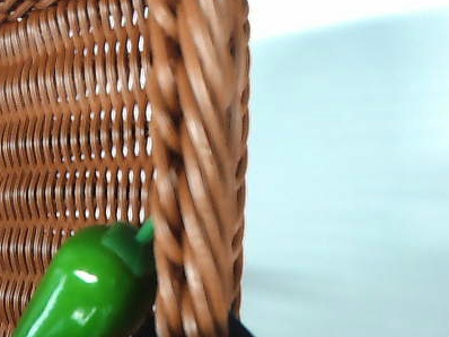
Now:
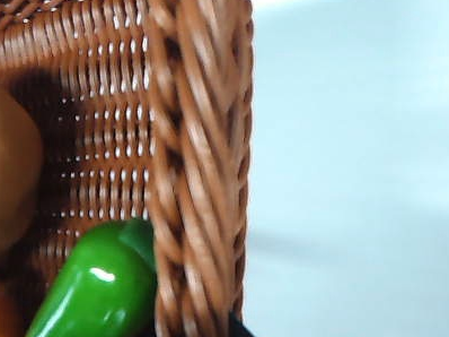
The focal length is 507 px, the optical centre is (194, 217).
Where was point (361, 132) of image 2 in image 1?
[308, 206]
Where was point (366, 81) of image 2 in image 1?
[311, 161]
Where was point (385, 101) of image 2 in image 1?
[327, 178]
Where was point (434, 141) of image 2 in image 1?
[369, 215]
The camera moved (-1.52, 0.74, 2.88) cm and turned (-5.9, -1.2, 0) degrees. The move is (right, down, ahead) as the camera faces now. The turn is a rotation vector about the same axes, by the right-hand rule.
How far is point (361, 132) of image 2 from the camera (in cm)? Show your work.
Same point in image 1: (308, 206)
Lens distortion: small
Corrected for the turn = (308, 206) rotated by (5.9, 1.2, 0) degrees = (320, 153)
Parallax in x = 320 − 361 = -41 px
Pixels from centre = 320 − 194 = 126 px
Depth = (focal length × move right − pixels from centre × move ahead) / parallax = (507 × (-1.52) − 126 × 2.88) / (-41) = (-770.64 − 362.88) / (-41) = -1133.52 / (-41) = 27.6 cm
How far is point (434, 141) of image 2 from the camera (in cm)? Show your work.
Same point in image 1: (369, 215)
Lens distortion: small
Corrected for the turn = (369, 215) rotated by (5.9, 1.2, 0) degrees = (382, 162)
Parallax in x = 382 − 434 = -52 px
Pixels from centre = 382 − 194 = 188 px
Depth = (focal length × move right − pixels from centre × move ahead) / parallax = (507 × (-1.52) − 188 × 2.88) / (-52) = (-770.64 − 541.44) / (-52) = -1312.08 / (-52) = 25.2 cm
